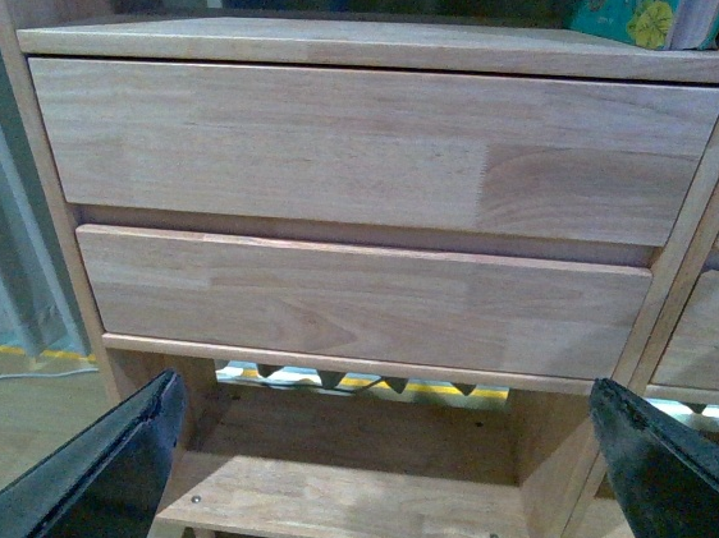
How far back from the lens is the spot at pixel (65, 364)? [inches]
Estimated at 47.2in.

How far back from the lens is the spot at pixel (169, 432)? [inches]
Estimated at 3.6in.

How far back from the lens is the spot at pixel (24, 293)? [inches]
Estimated at 45.0in.

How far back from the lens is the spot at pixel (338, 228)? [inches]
Estimated at 18.6in.

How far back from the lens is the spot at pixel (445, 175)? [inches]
Estimated at 16.8in.

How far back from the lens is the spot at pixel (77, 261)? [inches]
Estimated at 20.3in.

